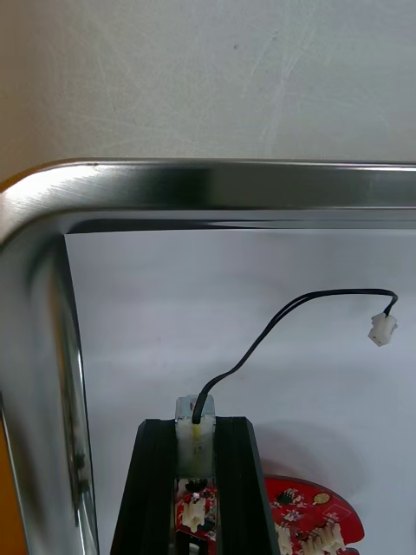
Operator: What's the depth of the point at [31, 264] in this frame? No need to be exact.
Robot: 4 in
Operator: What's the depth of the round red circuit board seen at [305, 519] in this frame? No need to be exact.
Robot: 5 in
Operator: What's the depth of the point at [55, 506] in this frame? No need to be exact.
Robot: 5 in
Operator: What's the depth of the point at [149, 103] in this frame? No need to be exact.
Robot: 4 in
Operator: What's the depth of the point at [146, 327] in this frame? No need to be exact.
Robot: 5 in
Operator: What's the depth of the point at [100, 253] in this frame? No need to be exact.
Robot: 4 in
